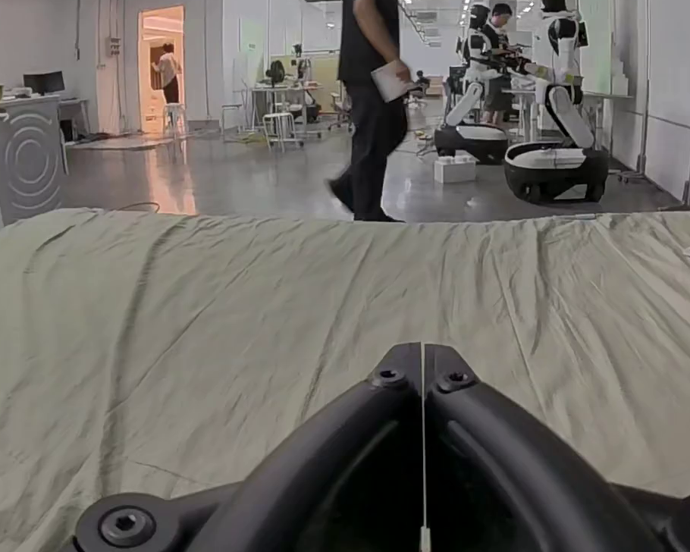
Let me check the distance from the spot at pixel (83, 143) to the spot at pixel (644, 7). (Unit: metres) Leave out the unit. 7.74
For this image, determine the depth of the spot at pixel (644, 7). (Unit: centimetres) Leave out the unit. 232
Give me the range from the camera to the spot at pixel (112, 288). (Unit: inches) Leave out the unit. 30
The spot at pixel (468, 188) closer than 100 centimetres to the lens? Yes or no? no
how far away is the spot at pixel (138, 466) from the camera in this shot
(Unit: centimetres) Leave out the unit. 39
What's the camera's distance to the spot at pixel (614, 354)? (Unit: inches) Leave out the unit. 19
